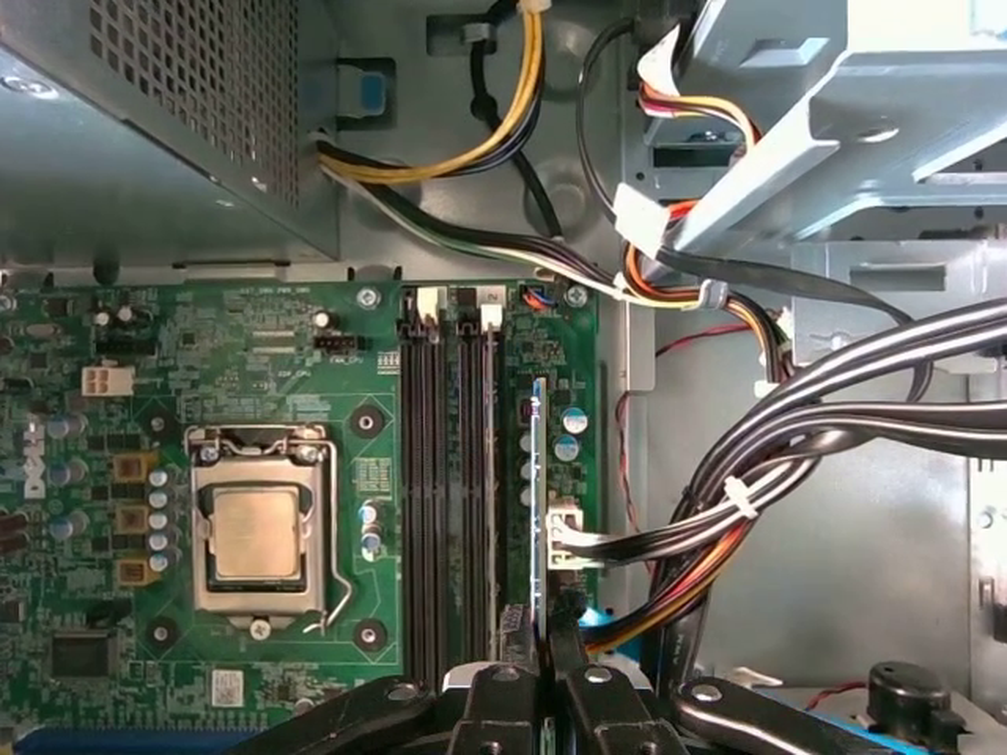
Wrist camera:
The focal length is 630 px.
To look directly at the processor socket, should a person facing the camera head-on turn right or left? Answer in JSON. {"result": "right"}
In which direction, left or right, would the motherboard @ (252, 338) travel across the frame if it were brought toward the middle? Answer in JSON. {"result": "right"}
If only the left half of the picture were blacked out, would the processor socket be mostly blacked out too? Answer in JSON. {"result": "yes"}
